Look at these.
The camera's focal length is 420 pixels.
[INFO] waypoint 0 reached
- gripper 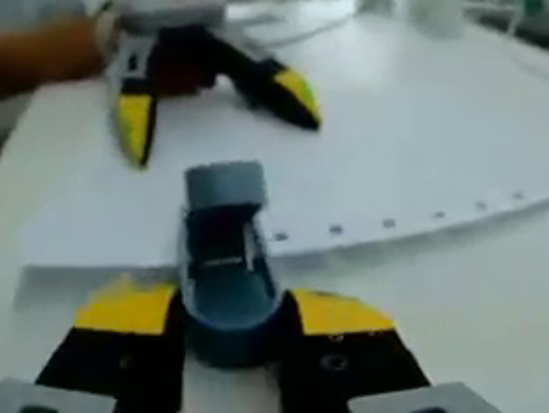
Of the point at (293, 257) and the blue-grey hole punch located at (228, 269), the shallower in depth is the blue-grey hole punch located at (228, 269).
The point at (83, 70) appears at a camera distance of 390 millimeters.
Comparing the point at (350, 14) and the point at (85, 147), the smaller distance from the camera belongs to the point at (85, 147).
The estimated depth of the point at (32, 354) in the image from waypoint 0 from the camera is 114 millimeters.
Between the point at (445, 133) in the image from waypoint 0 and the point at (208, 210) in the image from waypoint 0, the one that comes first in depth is the point at (208, 210) in the image from waypoint 0.
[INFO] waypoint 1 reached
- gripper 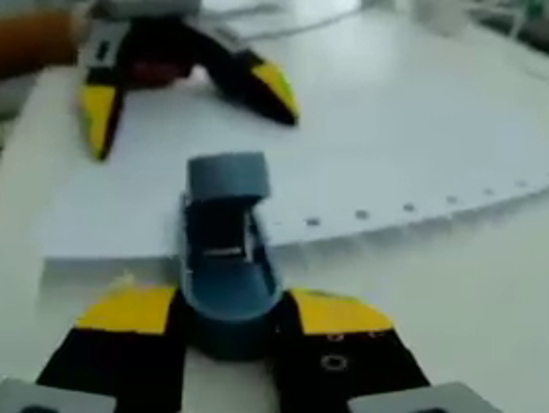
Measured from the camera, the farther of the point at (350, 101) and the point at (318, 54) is the point at (318, 54).
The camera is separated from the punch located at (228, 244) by 130 millimeters.
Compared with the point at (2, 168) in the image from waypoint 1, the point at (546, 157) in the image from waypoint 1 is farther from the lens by 31 millimeters.
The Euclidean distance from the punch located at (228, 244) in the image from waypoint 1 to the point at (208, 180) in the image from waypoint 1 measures 23 millimeters.
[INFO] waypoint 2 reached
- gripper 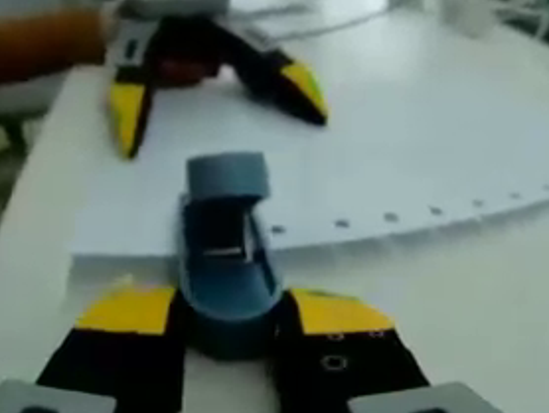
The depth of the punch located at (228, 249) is 131 millimeters.
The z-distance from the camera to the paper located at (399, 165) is 221 millimeters.
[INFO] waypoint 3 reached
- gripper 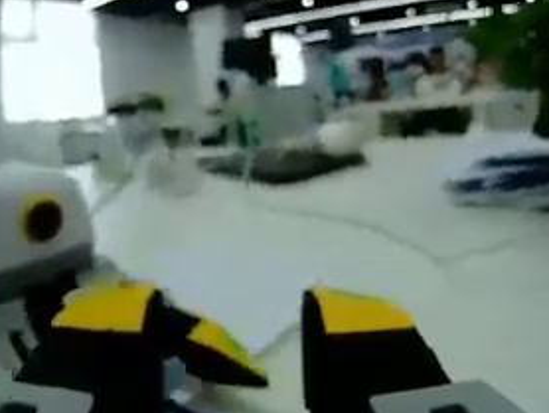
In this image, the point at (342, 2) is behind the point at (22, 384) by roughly 5046 millimeters.
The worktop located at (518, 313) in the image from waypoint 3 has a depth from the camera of 253 millimeters.
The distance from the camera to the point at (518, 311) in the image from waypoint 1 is 130 millimeters.
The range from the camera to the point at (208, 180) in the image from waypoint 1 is 117 millimeters.
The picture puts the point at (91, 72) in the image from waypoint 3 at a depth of 4885 millimeters.
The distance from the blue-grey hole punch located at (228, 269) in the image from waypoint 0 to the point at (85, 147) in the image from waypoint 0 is 174 millimeters.
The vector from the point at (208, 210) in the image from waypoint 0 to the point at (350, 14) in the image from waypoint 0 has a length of 810 millimeters.
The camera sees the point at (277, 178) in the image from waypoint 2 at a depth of 209 millimeters.
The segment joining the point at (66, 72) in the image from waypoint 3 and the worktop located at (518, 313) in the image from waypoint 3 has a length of 5406 millimeters.
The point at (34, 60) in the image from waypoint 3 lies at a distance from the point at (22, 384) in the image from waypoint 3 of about 5293 millimeters.
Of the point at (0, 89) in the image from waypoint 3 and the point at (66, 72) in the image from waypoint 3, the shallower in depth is the point at (0, 89) in the image from waypoint 3.
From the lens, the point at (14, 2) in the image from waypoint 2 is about 1443 millimeters away.
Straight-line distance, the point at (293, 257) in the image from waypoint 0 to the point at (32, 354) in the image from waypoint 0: 101 millimeters.
